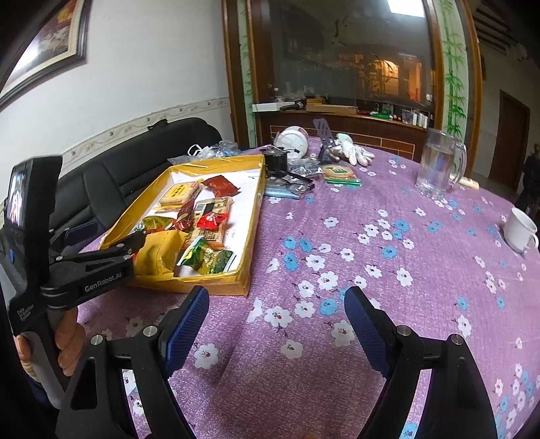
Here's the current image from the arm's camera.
is the purple flowered cloth at pixel [388, 287] more distant from the lens than the point at [277, 353]
yes
Please give distance of the box at pixel [251, 236] from the purple flowered cloth at pixel [388, 287]. Answer in centimetres. No need to be exact.
17
need distance the point at [355, 261] to the point at [421, 104]
Answer in centimetres. No need to be exact.
128
I want to know how far the point at [251, 297] is from the camera. Answer in centimetres. No need to be exact.
21
Checking: how far is the box at pixel [251, 236] from my camera right now? Answer in centimetres. No need to be exact.
24
Can you see whether the point at [368, 365] or the point at [421, 104] is farther from the camera?
point at [421, 104]
